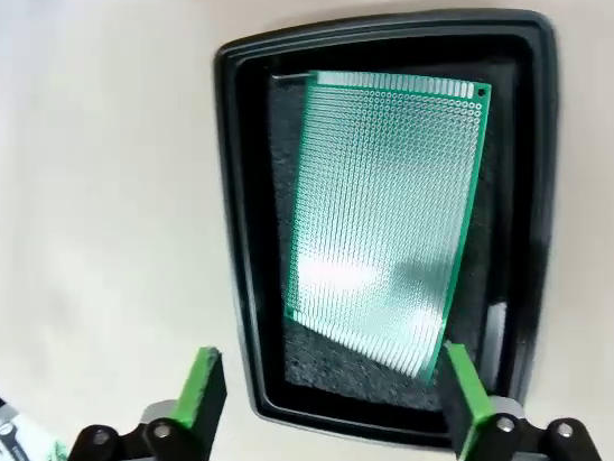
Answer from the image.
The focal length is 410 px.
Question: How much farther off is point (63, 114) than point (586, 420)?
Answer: 10.1 centimetres

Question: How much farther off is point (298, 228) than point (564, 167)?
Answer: 4.7 centimetres

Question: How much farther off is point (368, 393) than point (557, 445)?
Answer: 11.8 centimetres

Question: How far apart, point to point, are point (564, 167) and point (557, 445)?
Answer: 11.3 centimetres

